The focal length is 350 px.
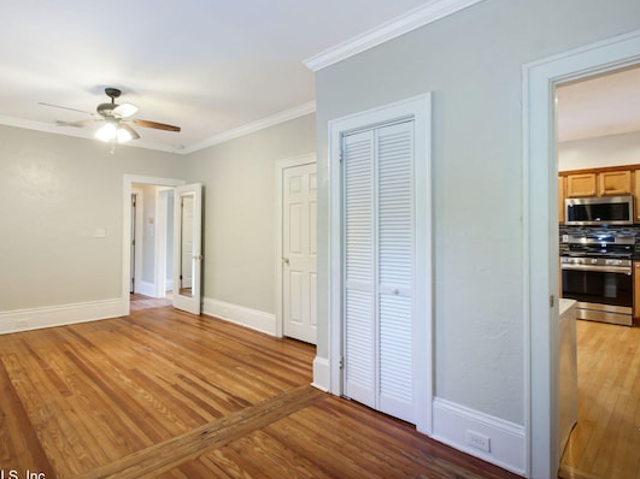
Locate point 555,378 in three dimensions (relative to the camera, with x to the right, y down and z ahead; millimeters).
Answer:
(1213, 723, 1895)

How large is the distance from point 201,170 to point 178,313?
237 cm

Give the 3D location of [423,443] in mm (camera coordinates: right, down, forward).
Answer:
(631, 1258, 2190)

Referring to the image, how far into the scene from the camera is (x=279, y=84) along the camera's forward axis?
137 inches

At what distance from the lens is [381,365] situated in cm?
254

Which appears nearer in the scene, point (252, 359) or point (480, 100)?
point (480, 100)

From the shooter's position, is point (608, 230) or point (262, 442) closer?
point (262, 442)

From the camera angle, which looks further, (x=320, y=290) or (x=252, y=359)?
(x=252, y=359)

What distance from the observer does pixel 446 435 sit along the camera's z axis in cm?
220

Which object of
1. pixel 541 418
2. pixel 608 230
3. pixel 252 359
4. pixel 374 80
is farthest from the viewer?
pixel 608 230

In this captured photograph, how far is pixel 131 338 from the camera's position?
4168mm

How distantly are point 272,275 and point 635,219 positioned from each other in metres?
5.21

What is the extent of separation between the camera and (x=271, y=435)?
224cm

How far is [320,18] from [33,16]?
6.38ft

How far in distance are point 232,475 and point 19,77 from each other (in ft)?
12.8

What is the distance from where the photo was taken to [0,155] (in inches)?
168

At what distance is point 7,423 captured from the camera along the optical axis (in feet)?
7.37

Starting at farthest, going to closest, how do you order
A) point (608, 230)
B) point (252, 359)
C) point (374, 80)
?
point (608, 230)
point (252, 359)
point (374, 80)

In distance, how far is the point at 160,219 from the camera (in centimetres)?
686

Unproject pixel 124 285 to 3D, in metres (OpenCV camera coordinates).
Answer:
(-3.05, 0.72, 5.26)

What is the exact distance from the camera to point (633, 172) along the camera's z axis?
533 centimetres

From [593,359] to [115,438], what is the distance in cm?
444

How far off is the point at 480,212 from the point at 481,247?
205mm
